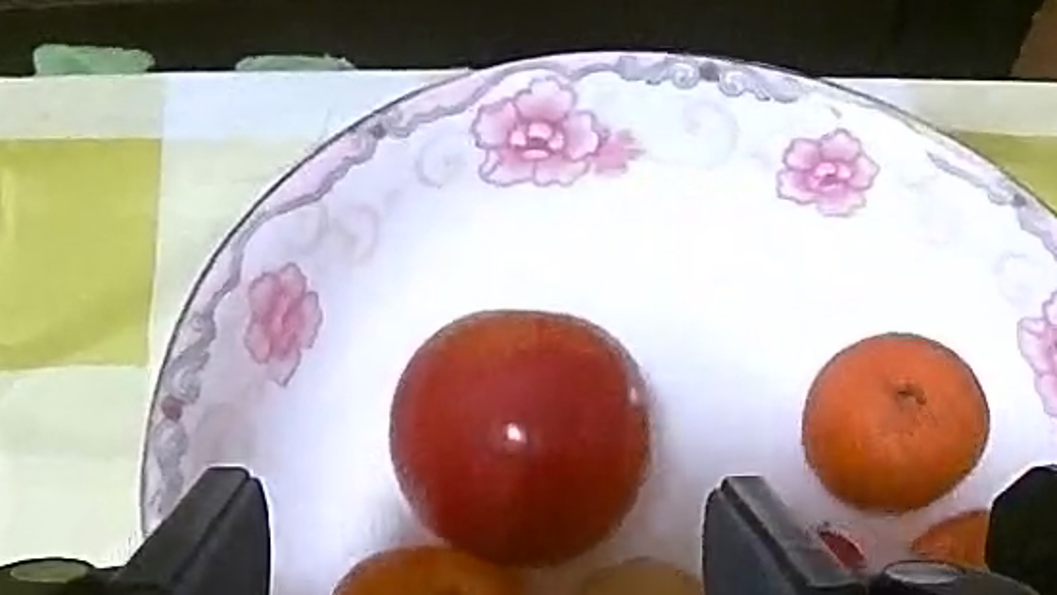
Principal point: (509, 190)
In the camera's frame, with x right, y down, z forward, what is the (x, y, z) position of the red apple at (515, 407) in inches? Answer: (0.1, 1.4, 8.7)
